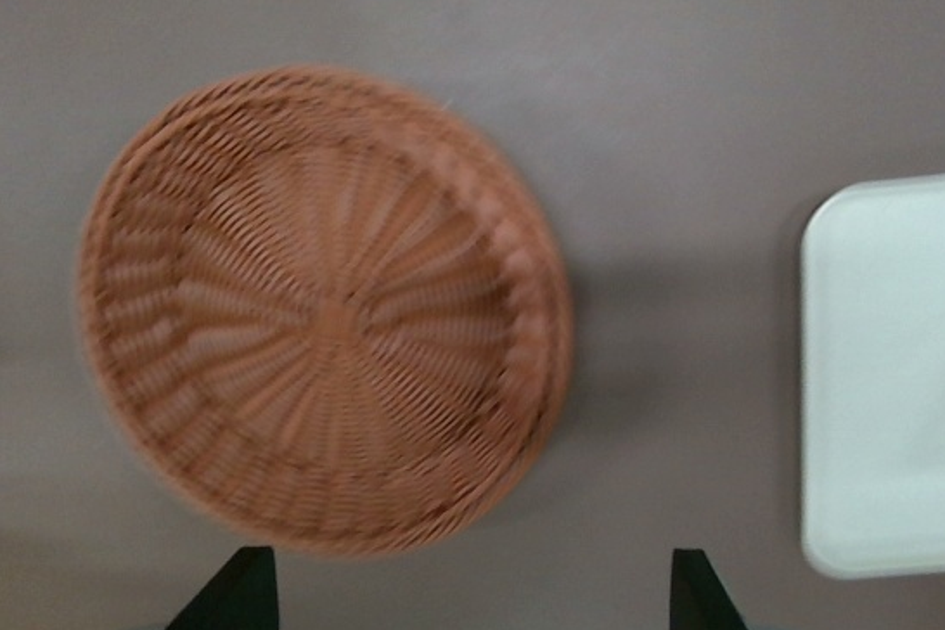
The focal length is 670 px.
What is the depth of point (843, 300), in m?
0.421
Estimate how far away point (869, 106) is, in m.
0.392
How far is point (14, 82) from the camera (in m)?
0.412
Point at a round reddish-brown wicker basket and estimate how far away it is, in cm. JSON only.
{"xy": [326, 296], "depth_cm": 42.7}
